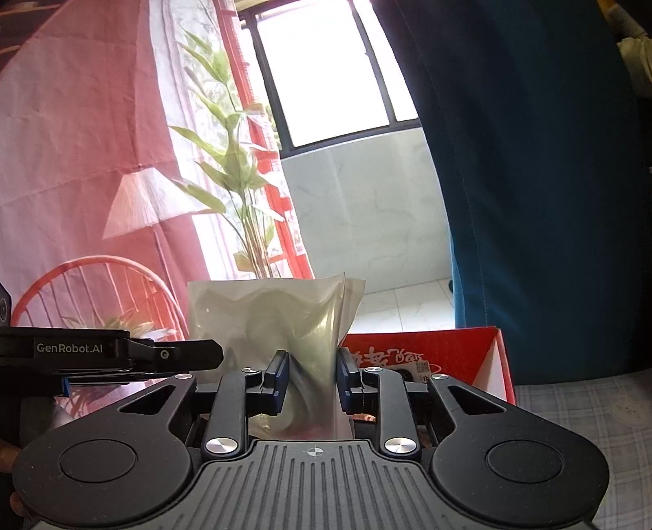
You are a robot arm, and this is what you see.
In camera coordinates, the spot at pixel x=150, y=353 has a depth of 14 centimetres.
In the comparison between the spot at pixel x=147, y=348 and the spot at pixel x=162, y=61, the closer to the camera is the spot at pixel x=147, y=348.
Comparing the spot at pixel x=327, y=209 and the spot at pixel x=180, y=411, the smaller distance from the camera belongs to the spot at pixel x=180, y=411.
The picture puts the spot at pixel x=468, y=292 at a depth of 34 centimetres.
The z-distance from the camera to the spot at pixel x=508, y=411 is 6 centimetres.
